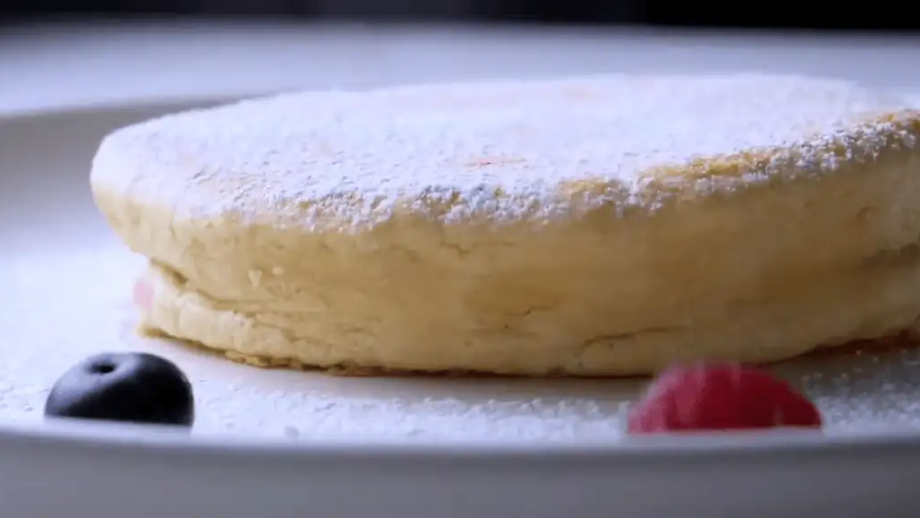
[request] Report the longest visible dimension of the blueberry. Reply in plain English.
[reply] 0.015 m end to end.
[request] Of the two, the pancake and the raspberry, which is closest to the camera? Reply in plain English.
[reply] I'd say the raspberry.
